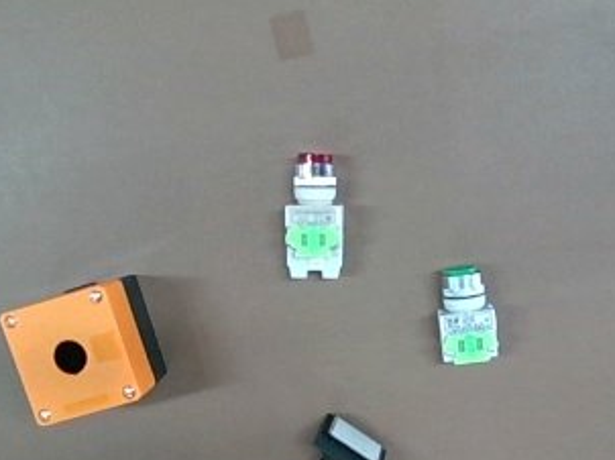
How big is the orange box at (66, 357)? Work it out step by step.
True size ≈ 8.6 cm
Endpoints: (19, 373), (150, 329)
Size in pixels = sqrt((150 - 19)^2 + (373 - 329)^2) = 138 px
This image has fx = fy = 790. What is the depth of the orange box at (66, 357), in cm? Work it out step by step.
Depth = focal length * true size / size in pixels = 790 * 8.6 / 138 = 49.2 cm
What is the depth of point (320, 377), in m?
0.56
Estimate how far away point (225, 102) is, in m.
0.53
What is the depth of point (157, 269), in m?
0.55
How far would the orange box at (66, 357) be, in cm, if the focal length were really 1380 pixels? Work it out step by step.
Depth = focal length * true size / size in pixels = 1380 * 8.6 / 138 = 86.0 cm
